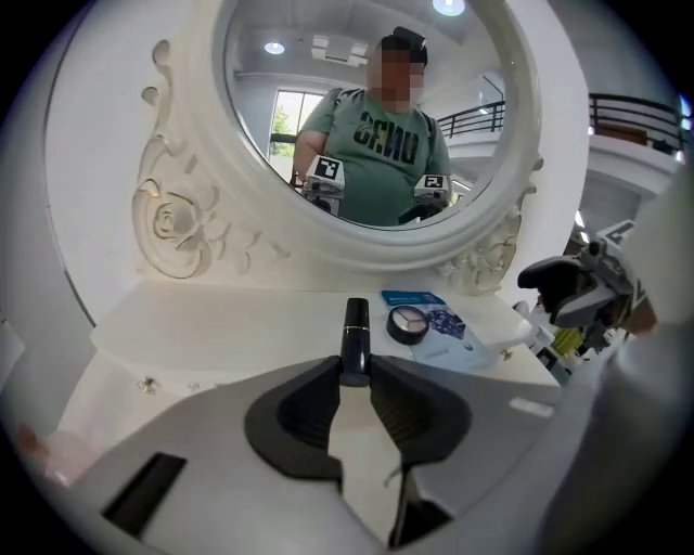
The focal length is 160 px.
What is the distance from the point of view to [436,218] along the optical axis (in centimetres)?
23.7

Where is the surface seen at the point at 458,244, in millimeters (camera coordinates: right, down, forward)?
(163, -49, 218)

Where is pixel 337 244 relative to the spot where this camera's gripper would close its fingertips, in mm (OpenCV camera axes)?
(-21, -90, 72)

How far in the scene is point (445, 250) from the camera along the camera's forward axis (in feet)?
0.720

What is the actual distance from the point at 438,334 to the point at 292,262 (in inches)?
8.24

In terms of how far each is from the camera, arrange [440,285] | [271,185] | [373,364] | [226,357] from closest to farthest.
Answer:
1. [373,364]
2. [226,357]
3. [271,185]
4. [440,285]

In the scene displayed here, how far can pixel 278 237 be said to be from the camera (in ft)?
0.557

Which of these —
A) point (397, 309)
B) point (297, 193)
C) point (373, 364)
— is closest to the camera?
point (373, 364)

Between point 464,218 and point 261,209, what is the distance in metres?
0.273

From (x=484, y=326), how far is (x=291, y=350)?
291 millimetres

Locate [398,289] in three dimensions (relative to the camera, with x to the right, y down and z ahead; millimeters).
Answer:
(81, 22, 264)

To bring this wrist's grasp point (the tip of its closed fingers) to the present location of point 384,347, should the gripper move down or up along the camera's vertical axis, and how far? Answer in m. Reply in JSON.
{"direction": "down", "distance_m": 0.024}

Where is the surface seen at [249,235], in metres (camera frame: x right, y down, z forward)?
(-0.116, -0.048, 0.171)

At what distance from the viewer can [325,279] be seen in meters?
0.224

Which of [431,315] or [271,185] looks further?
[431,315]

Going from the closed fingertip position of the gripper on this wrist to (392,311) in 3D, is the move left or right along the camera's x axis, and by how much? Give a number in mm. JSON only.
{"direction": "right", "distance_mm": 44}

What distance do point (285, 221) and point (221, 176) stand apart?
8.1 centimetres

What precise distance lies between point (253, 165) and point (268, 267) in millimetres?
119

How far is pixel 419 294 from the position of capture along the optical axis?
0.266m

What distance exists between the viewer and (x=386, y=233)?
0.209 metres

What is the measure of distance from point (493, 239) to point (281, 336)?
371 millimetres

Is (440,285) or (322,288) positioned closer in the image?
(322,288)

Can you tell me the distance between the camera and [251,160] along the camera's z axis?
12.4 centimetres

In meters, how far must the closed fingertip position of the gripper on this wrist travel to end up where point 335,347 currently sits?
0.056

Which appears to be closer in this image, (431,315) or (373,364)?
(373,364)

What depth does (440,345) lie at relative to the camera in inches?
6.89

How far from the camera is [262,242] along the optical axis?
178 millimetres
